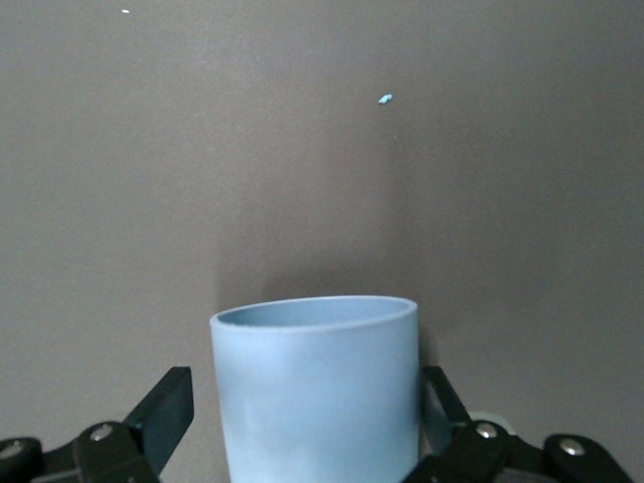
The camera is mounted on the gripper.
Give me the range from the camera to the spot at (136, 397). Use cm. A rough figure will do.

19 centimeters from the camera.

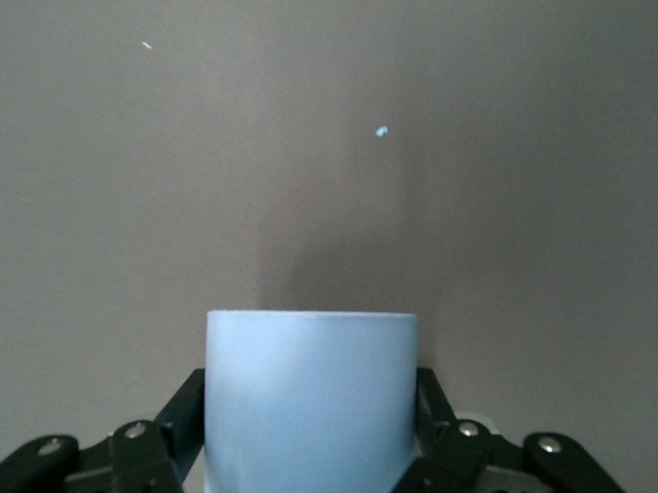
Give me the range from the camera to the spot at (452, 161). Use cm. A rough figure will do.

23 centimeters from the camera.

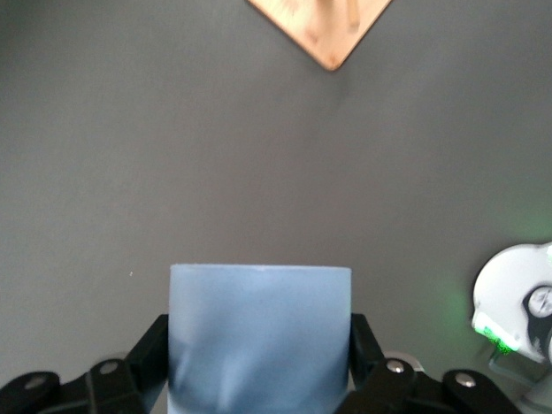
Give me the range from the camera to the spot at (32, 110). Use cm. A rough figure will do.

48 centimeters from the camera.

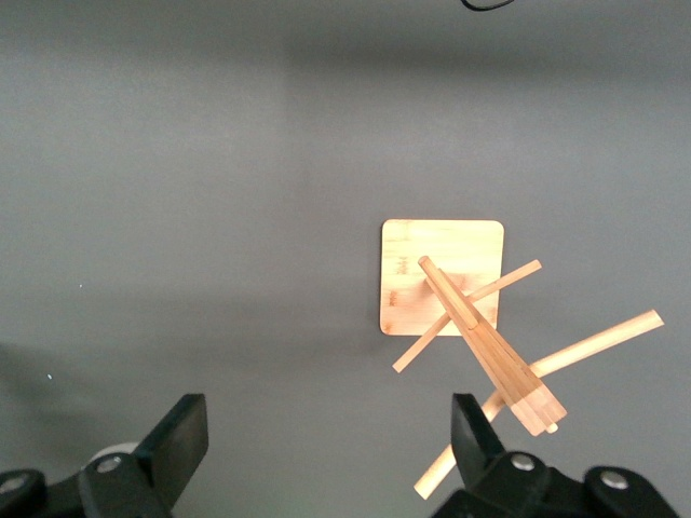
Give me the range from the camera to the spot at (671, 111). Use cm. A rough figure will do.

54 centimeters from the camera.

